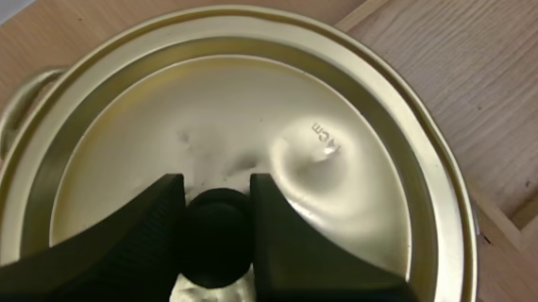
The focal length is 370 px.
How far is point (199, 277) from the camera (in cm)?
10.2
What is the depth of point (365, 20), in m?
0.233
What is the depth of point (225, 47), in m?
0.143
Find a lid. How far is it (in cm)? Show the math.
Location: (219, 94)
Opposite edges: (23, 125), (461, 180)
Span in pixels = √((461 − 23)² + (180 − 125)²) = 441 px
Physical span ≈ 16.9 cm
Distance = focal length × physical span ÷ span in pixels = 370 × 16.9 ÷ 441 = 14.2 cm
